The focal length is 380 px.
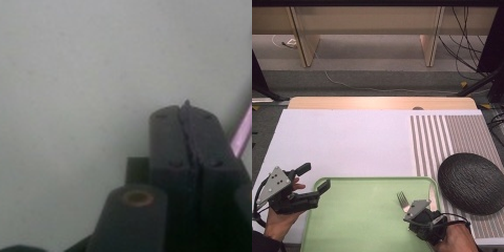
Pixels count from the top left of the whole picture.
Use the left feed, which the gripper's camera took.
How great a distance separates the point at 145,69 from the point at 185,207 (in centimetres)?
5.4

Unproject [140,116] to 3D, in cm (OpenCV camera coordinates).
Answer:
(0.5, -0.3, 11.7)

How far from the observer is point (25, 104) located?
0.115 metres

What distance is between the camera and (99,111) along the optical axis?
116 mm

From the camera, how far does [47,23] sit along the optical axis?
117mm

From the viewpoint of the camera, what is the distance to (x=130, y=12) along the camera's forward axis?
0.387ft

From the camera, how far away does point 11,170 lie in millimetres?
114

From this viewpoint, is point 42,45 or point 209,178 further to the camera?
point 42,45

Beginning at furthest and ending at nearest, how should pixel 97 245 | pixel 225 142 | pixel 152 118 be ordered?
pixel 152 118, pixel 225 142, pixel 97 245

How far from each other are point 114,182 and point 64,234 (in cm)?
2.1

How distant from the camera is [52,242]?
11.4 cm

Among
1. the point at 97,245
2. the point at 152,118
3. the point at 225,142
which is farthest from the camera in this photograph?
the point at 152,118

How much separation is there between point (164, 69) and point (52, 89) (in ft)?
0.116

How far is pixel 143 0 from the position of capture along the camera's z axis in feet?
0.389

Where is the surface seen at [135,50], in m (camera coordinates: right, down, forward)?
(0.003, -0.024, 0.118)

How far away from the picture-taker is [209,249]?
77mm

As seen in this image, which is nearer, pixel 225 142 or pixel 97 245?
pixel 97 245

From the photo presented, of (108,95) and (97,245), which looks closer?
(97,245)

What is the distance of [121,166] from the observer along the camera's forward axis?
0.115 m

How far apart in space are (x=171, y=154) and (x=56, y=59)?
5.5 centimetres

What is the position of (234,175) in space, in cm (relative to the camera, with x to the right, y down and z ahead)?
(2.2, 1.0, 7.5)

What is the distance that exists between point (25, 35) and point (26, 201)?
0.050m

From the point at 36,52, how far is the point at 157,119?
4.3 cm
